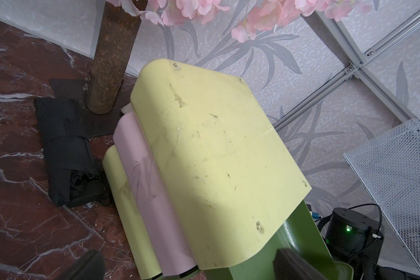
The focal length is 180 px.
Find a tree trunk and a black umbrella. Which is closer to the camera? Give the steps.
Tree trunk: at (111, 58), depth ≈ 29.3 cm
Black umbrella: at (69, 158), depth ≈ 26.3 cm
Comparison: 26.3 < 29.3
Answer: black umbrella
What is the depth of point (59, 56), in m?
0.407
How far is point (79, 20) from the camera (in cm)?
42.3
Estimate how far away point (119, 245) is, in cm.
29.1
